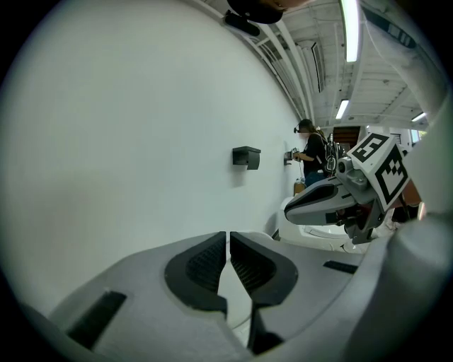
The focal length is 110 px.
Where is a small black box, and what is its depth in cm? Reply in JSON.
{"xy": [245, 156], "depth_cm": 57.7}
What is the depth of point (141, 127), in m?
0.29
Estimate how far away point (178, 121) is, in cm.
39.1
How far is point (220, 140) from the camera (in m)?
0.56
